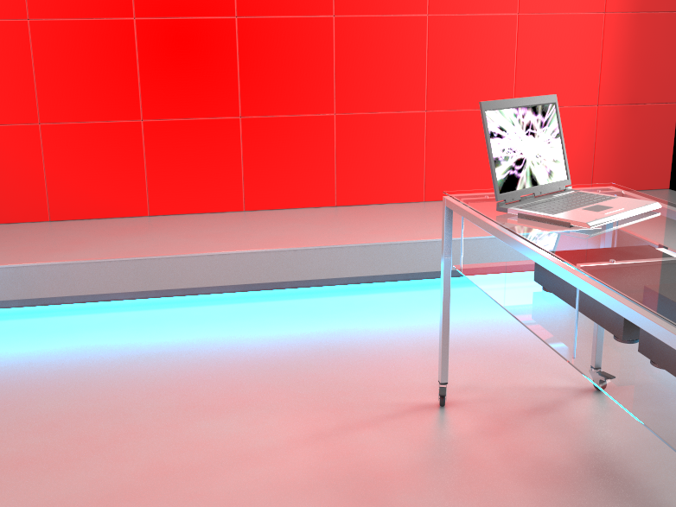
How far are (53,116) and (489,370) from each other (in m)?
2.47

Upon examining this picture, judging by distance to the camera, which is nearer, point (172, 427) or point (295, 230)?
point (172, 427)

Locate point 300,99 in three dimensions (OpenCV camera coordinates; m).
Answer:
(-0.20, -0.80, 3.98)

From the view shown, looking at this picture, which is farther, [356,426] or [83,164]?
[83,164]

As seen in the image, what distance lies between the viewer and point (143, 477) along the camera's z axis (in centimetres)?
207

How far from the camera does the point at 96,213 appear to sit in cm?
394

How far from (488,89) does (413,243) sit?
120 cm

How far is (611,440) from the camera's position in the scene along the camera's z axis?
225cm

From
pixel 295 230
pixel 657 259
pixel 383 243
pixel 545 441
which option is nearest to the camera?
pixel 657 259

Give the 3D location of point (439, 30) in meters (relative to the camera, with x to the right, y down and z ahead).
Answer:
(0.53, -1.18, 4.03)

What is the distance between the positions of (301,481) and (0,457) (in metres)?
0.87

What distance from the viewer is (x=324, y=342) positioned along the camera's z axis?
2974 mm

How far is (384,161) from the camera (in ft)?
13.7

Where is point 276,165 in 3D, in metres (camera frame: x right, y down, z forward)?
(-0.33, -0.47, 4.05)

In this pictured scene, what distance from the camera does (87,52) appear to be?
372cm

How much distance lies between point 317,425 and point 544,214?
0.95 metres

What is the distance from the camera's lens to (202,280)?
131 inches

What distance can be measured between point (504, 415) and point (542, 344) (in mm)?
629

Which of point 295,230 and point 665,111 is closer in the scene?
point 295,230

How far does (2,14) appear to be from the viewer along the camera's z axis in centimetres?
360

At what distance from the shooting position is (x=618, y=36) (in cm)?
424

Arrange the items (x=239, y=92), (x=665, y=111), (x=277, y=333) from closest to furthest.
(x=277, y=333) < (x=239, y=92) < (x=665, y=111)

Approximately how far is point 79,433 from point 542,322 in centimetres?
140
